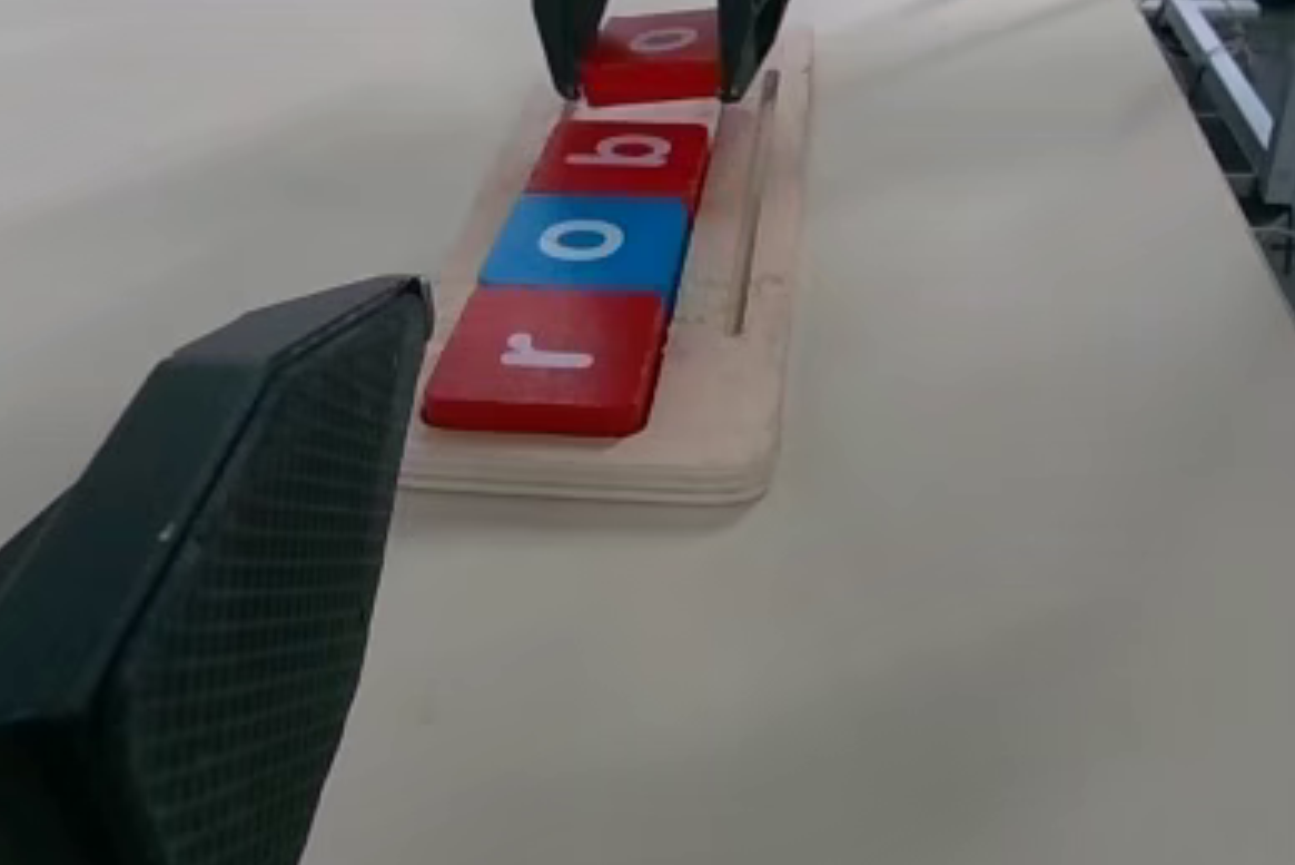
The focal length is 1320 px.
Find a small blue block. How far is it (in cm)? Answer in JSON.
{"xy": [562, 242], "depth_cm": 20.9}
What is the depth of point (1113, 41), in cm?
33.2
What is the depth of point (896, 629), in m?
0.162
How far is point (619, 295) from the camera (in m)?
0.195
